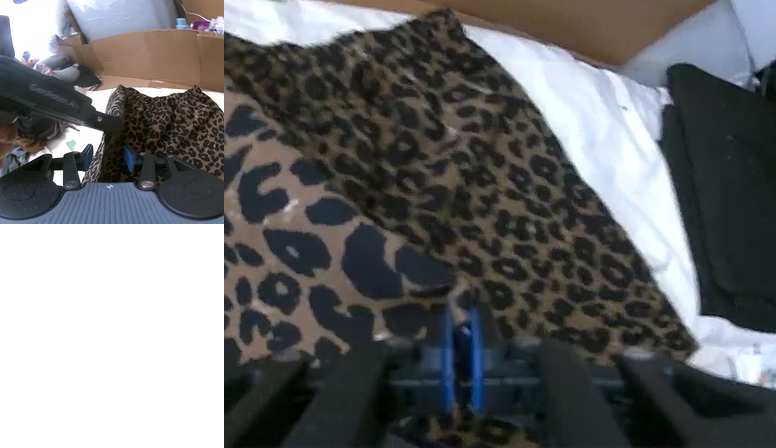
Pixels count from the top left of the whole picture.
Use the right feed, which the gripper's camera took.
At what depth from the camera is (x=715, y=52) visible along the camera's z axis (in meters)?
0.569

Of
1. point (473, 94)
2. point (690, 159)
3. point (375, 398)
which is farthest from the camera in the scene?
point (690, 159)

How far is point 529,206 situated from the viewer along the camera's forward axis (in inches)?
16.59

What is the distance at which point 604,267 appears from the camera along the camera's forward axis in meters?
0.435

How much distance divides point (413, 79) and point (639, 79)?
0.323 meters

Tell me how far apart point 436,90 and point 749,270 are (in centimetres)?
37.9

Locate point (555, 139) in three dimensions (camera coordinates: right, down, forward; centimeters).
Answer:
(5.0, -7.5, 46.0)

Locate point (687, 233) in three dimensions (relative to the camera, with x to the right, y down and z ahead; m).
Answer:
(0.193, 0.011, 0.507)

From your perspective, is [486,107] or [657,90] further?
[657,90]

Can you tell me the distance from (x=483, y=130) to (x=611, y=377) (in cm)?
34.2

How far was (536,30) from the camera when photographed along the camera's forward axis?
52.8 cm

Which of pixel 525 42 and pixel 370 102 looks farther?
pixel 525 42

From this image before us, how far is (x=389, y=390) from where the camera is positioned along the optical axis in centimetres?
9.8

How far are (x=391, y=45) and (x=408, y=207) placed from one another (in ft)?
0.478

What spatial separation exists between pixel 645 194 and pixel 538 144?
0.434 ft

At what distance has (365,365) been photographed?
9.5cm

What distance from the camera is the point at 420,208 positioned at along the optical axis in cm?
36.5

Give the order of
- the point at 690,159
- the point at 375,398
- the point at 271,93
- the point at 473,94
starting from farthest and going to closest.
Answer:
the point at 690,159
the point at 473,94
the point at 271,93
the point at 375,398

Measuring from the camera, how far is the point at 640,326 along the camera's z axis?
16.95 inches

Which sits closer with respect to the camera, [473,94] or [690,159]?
[473,94]

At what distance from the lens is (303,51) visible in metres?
0.358

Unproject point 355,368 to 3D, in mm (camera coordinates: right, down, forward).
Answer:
(-27, 28, 93)

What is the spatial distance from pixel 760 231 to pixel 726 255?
3.02 inches
